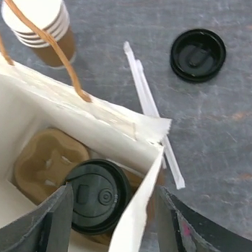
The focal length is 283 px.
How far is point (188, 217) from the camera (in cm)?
9.8
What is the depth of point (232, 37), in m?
0.492
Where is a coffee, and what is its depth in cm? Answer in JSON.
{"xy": [97, 196], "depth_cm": 31.5}
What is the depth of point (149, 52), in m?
0.506
